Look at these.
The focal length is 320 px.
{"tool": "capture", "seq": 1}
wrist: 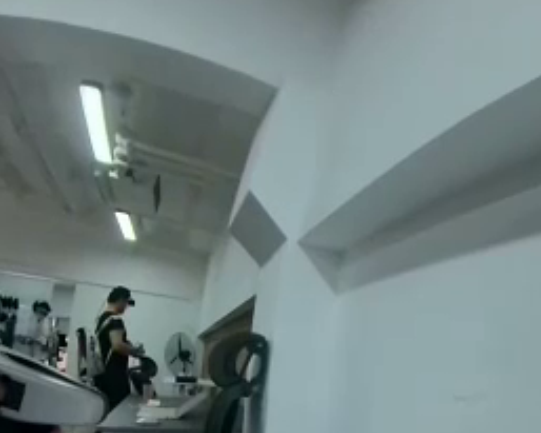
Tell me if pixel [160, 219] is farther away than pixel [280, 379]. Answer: yes
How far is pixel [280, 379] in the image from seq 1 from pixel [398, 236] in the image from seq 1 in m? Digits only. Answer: 0.54
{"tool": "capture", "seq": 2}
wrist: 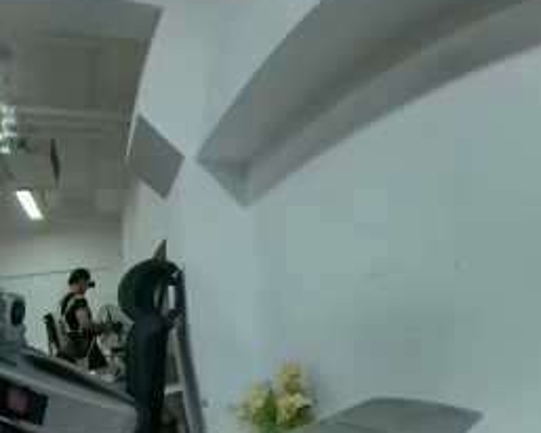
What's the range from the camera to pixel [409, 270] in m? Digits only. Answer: 0.47
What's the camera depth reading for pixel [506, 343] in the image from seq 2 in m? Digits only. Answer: 0.30
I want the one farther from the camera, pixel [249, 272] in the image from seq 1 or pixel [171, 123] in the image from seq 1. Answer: pixel [171, 123] in the image from seq 1
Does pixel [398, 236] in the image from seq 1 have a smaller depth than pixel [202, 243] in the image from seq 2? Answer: yes
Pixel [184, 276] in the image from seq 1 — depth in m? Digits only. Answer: 6.00
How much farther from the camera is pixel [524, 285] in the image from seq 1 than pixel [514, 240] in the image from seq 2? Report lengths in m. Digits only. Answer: 0.06
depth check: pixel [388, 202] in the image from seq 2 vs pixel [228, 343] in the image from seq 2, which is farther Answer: pixel [228, 343] in the image from seq 2
